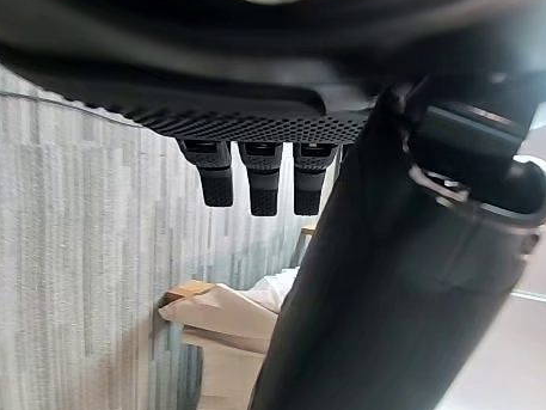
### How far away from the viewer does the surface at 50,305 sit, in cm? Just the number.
88.3

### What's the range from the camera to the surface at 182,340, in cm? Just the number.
141.3

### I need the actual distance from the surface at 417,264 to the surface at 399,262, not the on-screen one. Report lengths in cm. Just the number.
0.3

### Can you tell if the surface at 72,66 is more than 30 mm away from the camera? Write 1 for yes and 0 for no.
1

